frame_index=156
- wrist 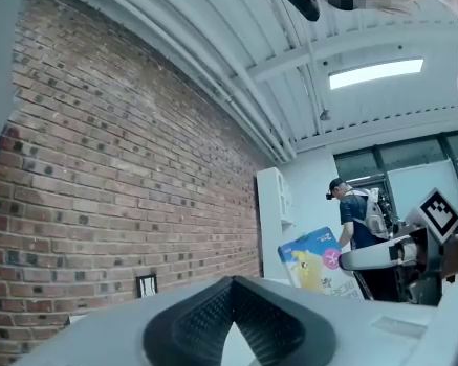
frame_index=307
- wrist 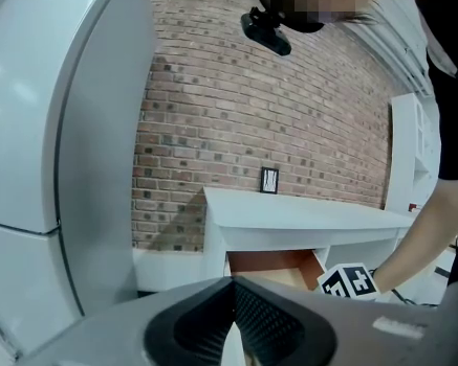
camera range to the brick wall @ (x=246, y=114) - 0.88 metres.
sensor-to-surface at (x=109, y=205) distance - 0.48 metres.
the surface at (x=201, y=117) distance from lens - 0.82 metres.
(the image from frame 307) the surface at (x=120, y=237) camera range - 0.57 metres.
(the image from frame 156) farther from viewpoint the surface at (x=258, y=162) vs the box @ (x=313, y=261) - The surface at (x=258, y=162).
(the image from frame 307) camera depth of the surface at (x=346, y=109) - 1.05 metres.
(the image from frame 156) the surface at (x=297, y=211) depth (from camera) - 2.74 metres.
